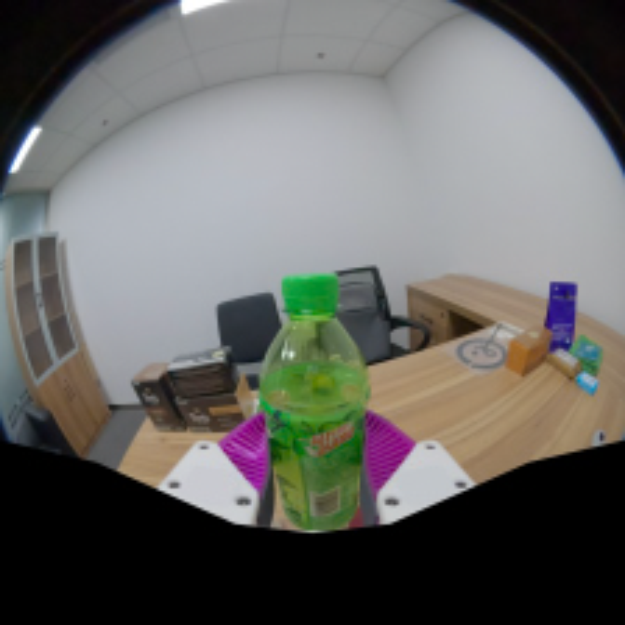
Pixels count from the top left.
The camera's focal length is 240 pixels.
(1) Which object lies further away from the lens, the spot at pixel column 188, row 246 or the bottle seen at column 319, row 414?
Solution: the spot at pixel column 188, row 246
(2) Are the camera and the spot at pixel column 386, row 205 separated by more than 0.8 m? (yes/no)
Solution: yes
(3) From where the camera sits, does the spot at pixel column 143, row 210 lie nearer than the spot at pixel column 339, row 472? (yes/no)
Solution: no
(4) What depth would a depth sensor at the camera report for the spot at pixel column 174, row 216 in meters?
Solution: about 1.41 m
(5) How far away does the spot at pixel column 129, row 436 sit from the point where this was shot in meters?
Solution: about 1.37 m
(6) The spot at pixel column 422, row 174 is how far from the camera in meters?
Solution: about 1.47 m
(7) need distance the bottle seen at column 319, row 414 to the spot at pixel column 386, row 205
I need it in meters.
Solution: about 1.78 m
